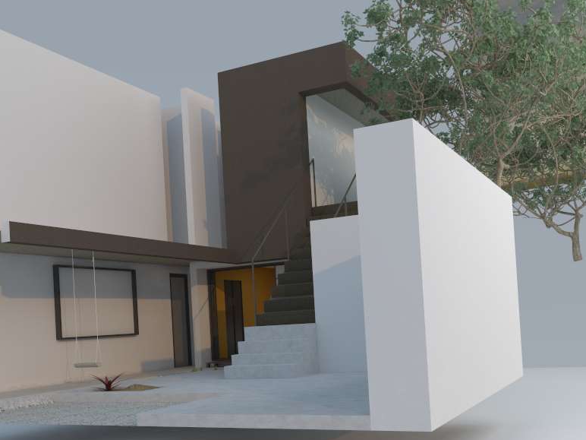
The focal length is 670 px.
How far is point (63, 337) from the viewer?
11497mm

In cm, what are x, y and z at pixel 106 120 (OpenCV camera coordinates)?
(-356, -187, 1341)

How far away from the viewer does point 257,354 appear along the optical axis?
9559 millimetres

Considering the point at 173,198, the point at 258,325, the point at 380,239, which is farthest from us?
the point at 173,198

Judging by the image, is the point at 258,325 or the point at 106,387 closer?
the point at 106,387

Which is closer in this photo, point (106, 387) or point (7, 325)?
point (106, 387)

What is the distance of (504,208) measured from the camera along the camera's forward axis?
8.27 m

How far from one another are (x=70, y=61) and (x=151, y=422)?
866cm

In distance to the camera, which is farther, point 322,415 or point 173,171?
point 173,171

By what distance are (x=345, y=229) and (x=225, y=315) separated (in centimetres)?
569

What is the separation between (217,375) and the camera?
10450mm

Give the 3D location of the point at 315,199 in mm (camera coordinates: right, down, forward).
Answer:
(430, -383, 12917)

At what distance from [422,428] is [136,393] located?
4.48 metres

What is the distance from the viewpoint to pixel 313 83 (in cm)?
1270

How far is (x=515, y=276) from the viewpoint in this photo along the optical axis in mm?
8602

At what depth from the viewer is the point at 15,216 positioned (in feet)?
36.7

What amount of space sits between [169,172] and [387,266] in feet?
36.3

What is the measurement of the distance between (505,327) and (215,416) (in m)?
3.79

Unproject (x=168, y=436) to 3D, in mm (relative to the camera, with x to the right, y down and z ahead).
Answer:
(-1768, 3057, 9305)

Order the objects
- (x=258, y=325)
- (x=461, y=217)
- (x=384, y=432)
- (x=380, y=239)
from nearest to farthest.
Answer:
(x=380, y=239) < (x=461, y=217) < (x=384, y=432) < (x=258, y=325)

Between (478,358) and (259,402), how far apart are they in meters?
2.19

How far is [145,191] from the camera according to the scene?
556 inches

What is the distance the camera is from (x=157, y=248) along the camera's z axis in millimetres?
11131
